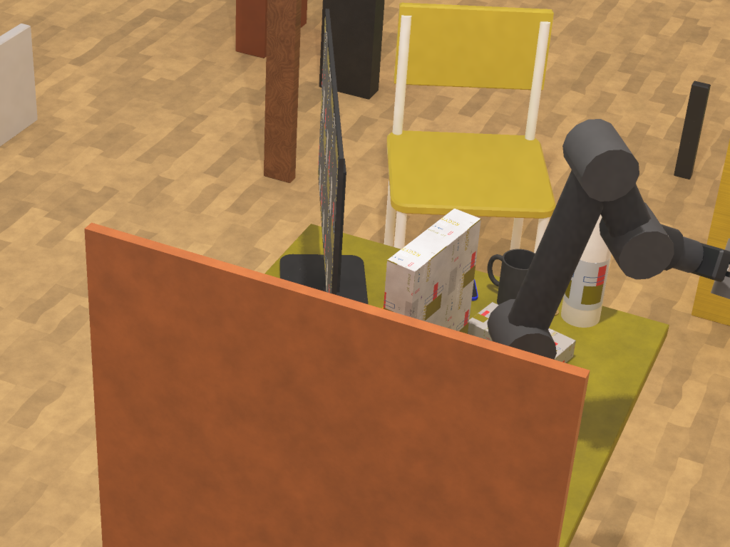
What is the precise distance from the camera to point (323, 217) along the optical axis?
288.2 cm

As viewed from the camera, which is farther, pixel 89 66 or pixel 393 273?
pixel 89 66

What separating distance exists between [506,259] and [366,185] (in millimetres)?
2013

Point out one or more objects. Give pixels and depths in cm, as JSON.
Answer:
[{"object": "monitor", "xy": [330, 202], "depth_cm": 264.9}]

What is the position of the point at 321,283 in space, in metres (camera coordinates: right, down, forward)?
(-0.087, 0.020, 2.925)

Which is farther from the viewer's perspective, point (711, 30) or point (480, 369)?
point (711, 30)

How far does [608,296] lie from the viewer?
14.456 ft

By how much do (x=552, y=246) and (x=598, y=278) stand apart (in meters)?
0.459

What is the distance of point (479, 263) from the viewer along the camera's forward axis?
4519 mm

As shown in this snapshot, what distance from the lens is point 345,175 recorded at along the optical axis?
2758mm

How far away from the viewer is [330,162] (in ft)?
8.749

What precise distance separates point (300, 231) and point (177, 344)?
2.325 metres

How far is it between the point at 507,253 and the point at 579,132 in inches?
23.52

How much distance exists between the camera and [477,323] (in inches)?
110.00

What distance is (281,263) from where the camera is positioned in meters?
2.979

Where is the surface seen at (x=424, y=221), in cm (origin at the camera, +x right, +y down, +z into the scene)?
(18.9, -16.7, 470.6)

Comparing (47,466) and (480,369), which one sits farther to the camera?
(47,466)

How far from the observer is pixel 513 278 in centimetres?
285.4
